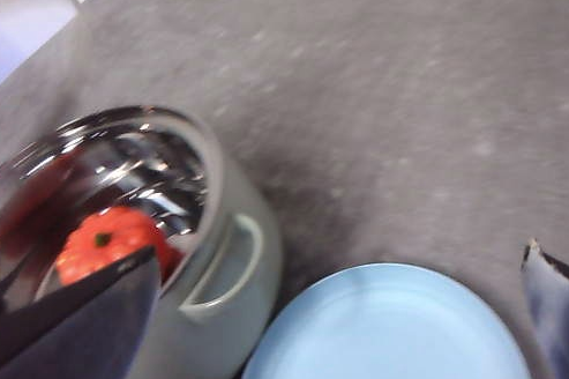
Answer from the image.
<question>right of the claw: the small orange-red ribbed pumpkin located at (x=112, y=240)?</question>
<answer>No</answer>
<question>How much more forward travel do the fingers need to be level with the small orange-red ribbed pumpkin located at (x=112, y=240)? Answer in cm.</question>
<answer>22.6</answer>
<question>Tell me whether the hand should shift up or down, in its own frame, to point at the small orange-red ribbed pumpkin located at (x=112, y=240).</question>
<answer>down</answer>
